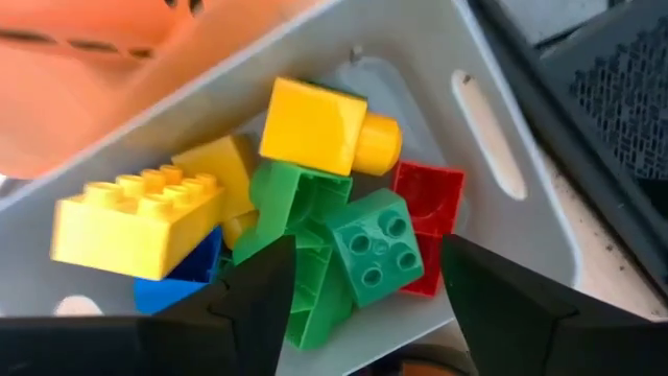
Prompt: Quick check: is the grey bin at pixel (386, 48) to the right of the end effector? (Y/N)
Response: Y.

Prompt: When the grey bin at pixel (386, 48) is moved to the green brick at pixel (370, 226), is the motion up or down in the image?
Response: Down.

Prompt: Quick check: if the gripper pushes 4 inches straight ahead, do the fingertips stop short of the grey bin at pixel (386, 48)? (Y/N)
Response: N.

